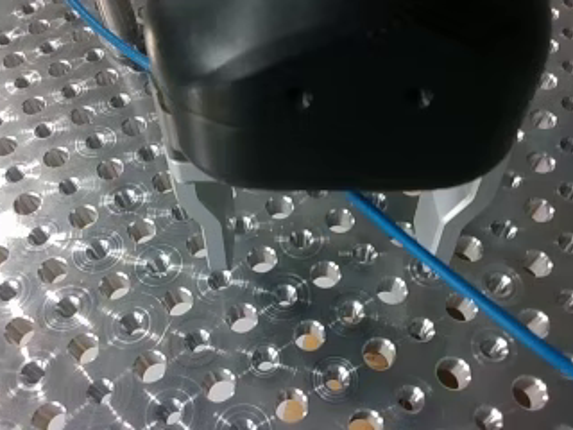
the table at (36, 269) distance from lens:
168mm
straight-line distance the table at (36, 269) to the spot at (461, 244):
132mm
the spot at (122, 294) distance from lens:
163mm
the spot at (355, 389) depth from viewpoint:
146mm
